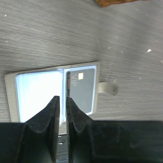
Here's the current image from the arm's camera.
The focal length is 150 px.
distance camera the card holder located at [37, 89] approx. 218 millimeters
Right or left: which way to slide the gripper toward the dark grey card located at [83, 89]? right
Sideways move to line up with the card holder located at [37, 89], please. 37 millimeters left
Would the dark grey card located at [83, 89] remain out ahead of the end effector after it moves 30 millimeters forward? yes
